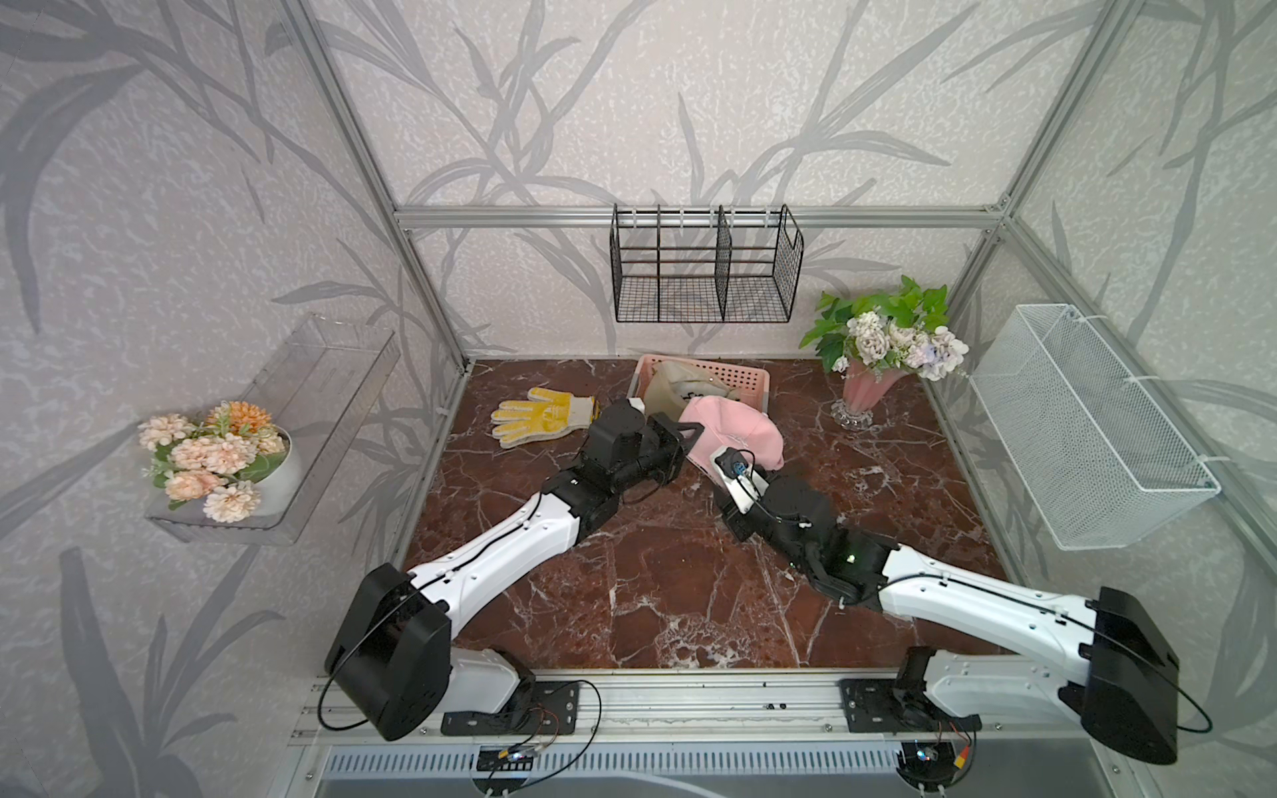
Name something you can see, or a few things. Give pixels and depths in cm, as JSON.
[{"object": "aluminium frame corner post", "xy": [972, 276], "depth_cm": 105.7}, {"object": "artificial flower bouquet green leaves", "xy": [873, 332], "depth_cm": 85.5}]
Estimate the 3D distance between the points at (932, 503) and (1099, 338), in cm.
40.4
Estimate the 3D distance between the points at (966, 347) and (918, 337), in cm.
7.7
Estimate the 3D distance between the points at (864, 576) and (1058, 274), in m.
0.675
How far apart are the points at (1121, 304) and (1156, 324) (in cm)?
6.6
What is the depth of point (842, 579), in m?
0.559
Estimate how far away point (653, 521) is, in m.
0.956
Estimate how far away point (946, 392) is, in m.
1.205
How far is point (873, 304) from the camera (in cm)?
87.7
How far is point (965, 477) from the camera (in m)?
1.041
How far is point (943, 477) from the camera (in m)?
1.019
